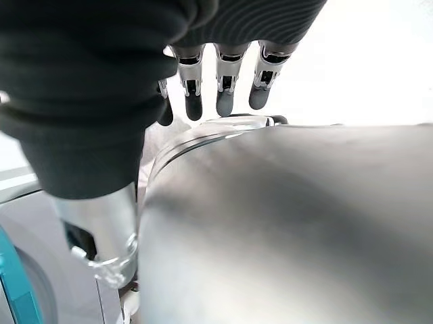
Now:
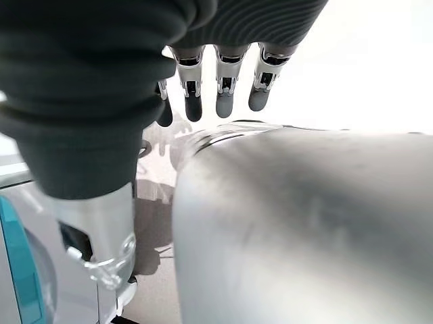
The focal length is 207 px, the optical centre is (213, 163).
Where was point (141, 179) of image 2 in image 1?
hidden
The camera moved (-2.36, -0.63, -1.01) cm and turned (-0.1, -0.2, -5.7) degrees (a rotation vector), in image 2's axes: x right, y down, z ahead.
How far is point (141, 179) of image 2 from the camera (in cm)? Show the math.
In image 1: hidden, so can't triangulate
Depth: about 78.6 cm
